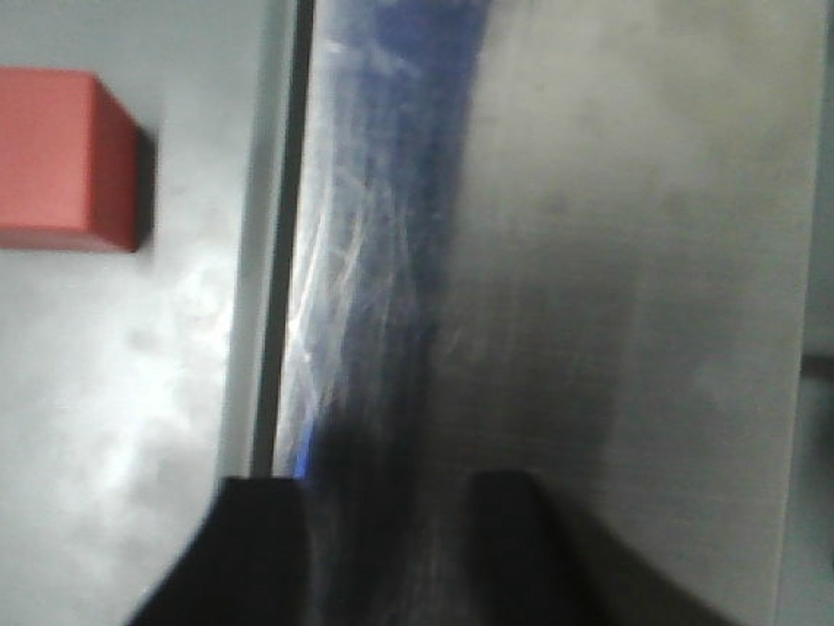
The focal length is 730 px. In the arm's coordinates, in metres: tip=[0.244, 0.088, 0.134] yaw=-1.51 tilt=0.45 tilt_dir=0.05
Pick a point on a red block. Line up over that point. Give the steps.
Red block: pixel (27, 160)
Going straight down, the gripper lands at: (377, 467)
Gap right in the picture ~ -0.069 m
Gap up in the picture ~ 0.063 m
Picture right, in the arm's axes = (cos(yaw), sin(yaw)) = (cos(-1.51), sin(-1.51)) = (0.061, -0.998)
Picture up, in the arm's axes = (-sin(yaw), cos(yaw)) = (0.998, 0.061)
Move = gap right * picture right + gap up * picture up = -0.069 * (0.061, -0.998) + 0.063 * (0.998, 0.061) = (0.059, 0.073) m
New position = tip + move = (0.244, 0.088) + (0.059, 0.073) = (0.303, 0.161) m
Distance to move = sqrt(0.059**2 + 0.073**2) = 0.094 m
Lined up before moving (within 0.02 m)? 0.094 >= 0.02, so no
